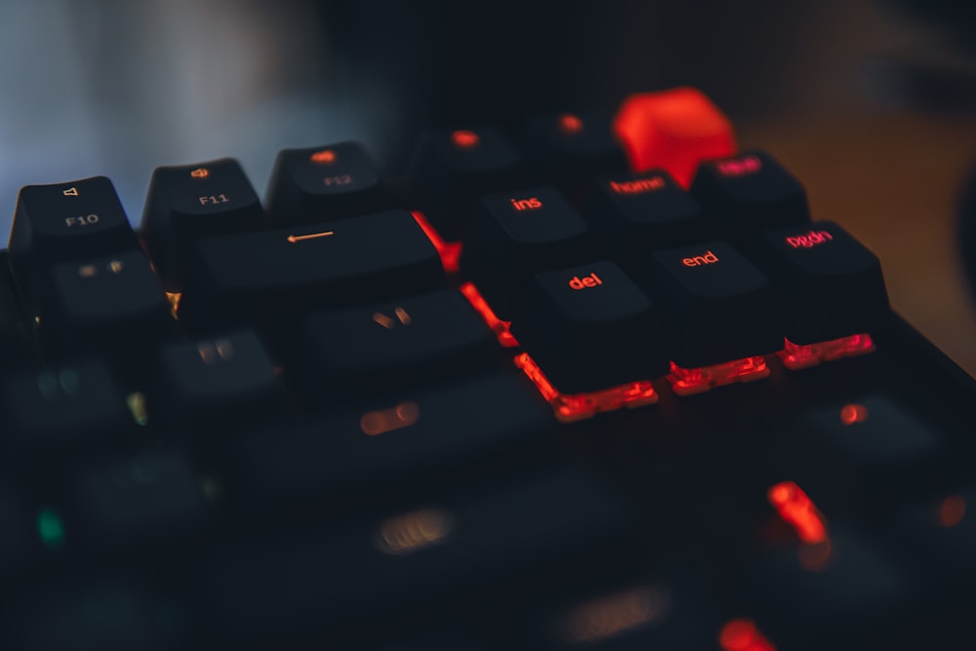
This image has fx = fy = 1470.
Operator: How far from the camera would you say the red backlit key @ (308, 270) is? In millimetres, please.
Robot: 194 millimetres.
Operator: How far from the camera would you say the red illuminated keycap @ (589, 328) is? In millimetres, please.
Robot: 188 millimetres.
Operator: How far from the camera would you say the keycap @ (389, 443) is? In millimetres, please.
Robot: 173 millimetres.
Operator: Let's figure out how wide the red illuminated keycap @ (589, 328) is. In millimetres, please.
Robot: 18 millimetres.
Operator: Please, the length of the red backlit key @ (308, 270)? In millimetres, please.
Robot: 34 millimetres.
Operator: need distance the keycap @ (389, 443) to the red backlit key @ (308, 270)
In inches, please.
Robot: 1.3 inches.
